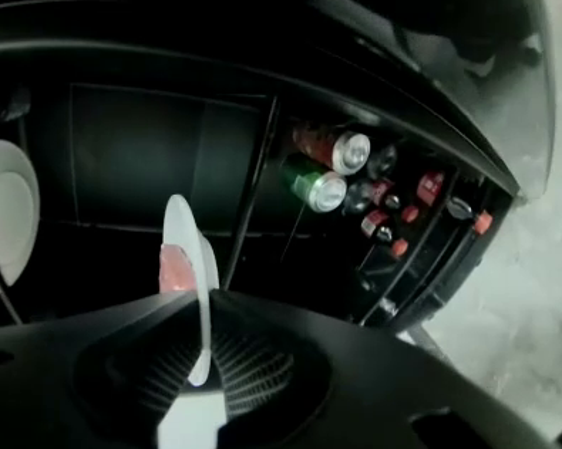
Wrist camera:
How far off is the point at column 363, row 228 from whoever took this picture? Looks like 47.4 cm.
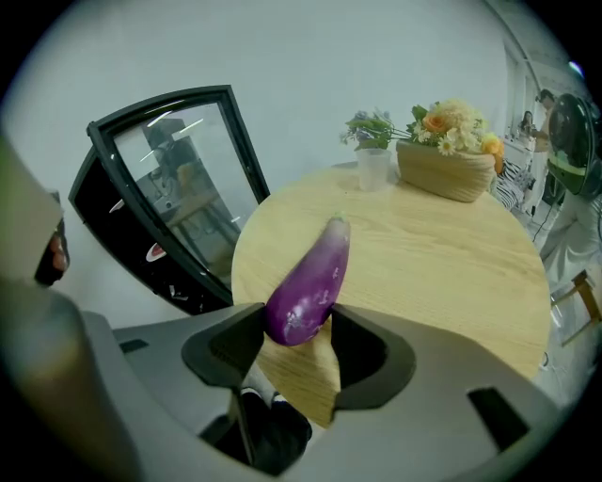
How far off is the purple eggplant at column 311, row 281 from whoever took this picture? Looks like 9.8 cm.
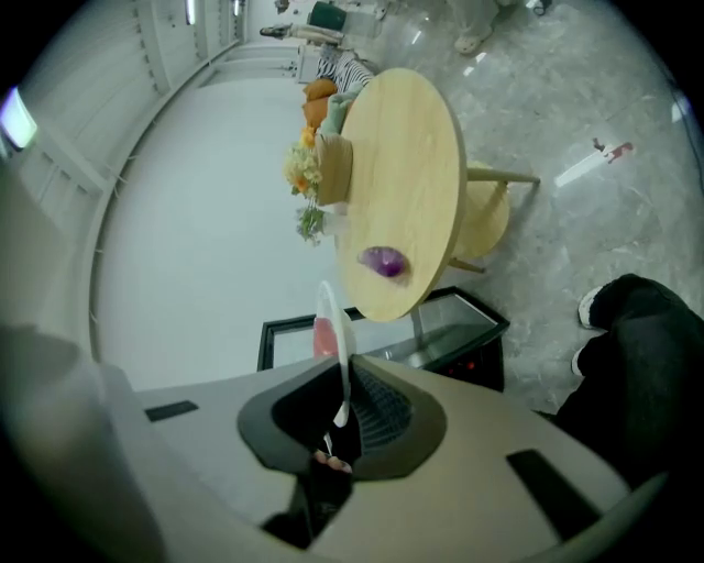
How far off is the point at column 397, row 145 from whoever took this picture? Looks like 22.6 cm.
